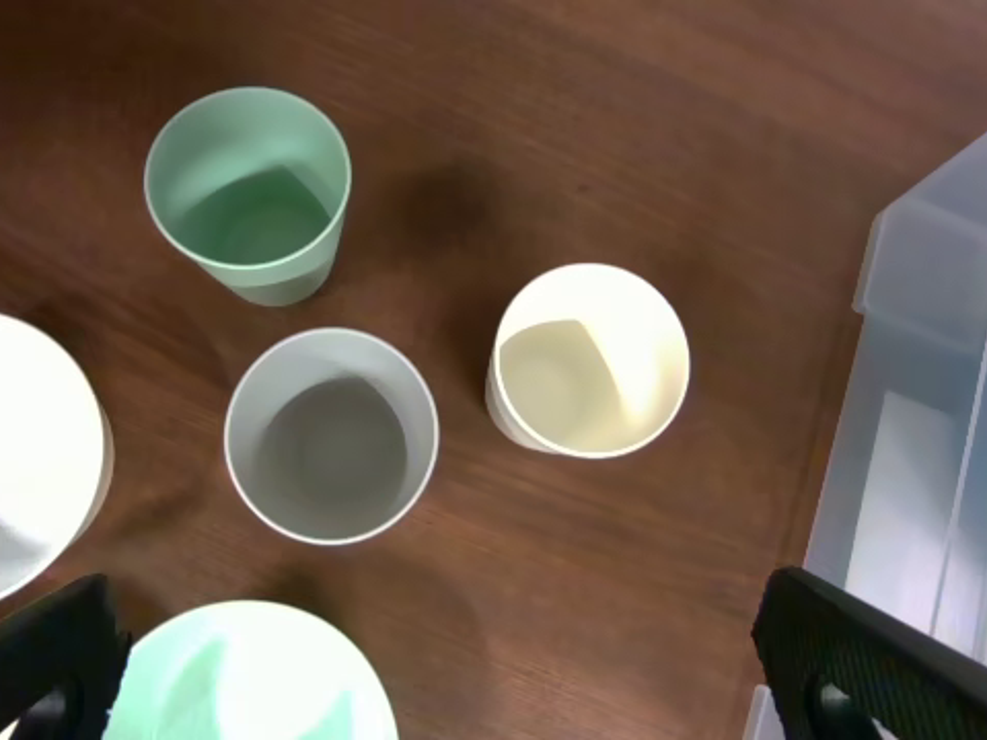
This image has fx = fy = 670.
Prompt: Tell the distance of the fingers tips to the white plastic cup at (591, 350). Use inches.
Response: 9.7 inches.

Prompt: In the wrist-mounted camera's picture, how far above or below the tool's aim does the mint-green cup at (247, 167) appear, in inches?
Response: Up by 0.9 inches.

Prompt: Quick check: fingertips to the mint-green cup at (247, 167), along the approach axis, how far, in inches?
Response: 9.6 inches.

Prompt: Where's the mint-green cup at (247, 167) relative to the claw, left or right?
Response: Left.

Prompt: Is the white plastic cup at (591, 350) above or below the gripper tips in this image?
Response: Above.

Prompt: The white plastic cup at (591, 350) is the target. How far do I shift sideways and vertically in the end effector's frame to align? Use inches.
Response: Right by 2.8 inches and down by 2.4 inches.

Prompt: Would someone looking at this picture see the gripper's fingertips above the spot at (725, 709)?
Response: Yes.

